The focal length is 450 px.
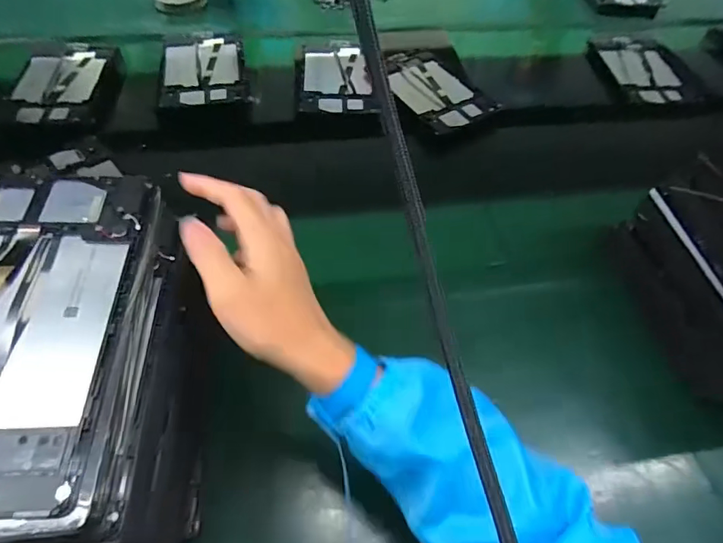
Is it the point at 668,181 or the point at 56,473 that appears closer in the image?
the point at 56,473

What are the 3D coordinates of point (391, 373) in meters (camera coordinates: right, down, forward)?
(0.022, 0.074, 0.332)

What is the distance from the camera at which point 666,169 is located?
0.54m

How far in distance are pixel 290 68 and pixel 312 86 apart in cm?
7.7

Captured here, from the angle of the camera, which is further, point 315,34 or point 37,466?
point 315,34

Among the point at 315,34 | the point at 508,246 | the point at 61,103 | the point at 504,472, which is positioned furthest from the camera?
the point at 315,34

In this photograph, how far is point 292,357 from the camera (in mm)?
309

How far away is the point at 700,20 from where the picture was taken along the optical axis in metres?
1.10

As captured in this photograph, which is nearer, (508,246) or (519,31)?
(508,246)

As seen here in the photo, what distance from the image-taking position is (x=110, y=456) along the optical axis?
0.860 ft

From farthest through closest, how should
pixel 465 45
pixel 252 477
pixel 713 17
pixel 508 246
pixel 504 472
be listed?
1. pixel 465 45
2. pixel 713 17
3. pixel 508 246
4. pixel 252 477
5. pixel 504 472

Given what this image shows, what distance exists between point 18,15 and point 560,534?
1310 millimetres

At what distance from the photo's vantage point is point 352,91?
838 millimetres

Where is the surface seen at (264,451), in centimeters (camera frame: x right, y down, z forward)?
(-10.3, 19.1, 48.1)

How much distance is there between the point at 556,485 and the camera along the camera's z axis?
13.19 inches

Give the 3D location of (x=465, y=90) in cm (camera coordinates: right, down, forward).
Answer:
(19.0, -32.9, 82.8)

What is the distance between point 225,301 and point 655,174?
0.53m

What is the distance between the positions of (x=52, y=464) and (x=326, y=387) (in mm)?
160

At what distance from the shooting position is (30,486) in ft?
0.77

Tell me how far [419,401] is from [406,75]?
0.71 meters

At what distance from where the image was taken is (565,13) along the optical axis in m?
1.16

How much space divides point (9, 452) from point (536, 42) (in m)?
1.40

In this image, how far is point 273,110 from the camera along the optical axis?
821 mm
